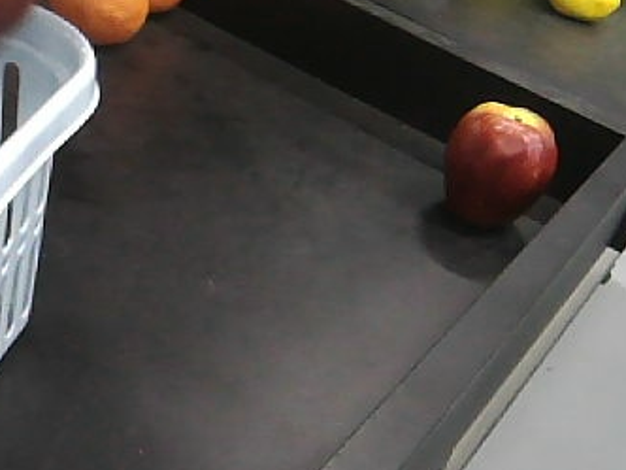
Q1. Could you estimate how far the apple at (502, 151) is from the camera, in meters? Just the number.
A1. 0.633

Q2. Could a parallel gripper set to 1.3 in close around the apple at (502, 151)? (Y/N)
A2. N

